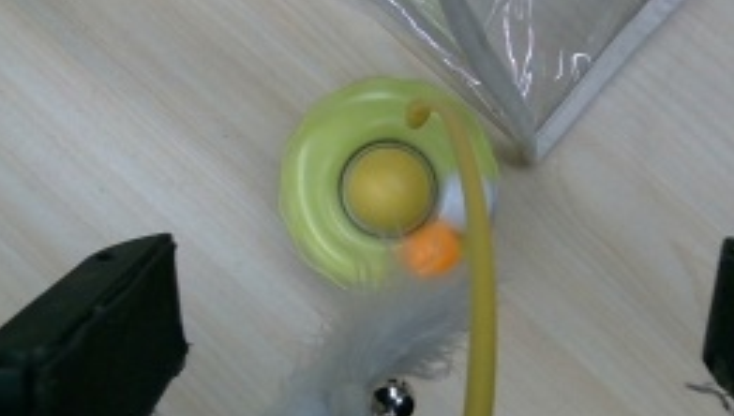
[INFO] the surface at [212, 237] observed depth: 29.8 cm
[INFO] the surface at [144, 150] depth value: 30.1 cm
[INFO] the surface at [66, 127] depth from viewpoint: 30.4 cm
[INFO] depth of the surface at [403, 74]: 28.6 cm
